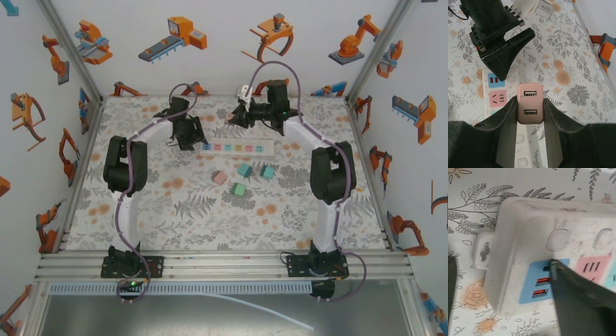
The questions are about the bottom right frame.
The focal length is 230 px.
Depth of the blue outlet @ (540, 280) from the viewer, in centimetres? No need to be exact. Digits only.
16
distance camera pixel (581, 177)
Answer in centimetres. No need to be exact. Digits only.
17
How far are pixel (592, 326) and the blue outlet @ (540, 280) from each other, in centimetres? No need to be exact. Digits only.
8
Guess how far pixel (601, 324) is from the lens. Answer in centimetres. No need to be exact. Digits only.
7
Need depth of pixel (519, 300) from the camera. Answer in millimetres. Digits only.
158
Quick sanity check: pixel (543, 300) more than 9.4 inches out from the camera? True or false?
False.
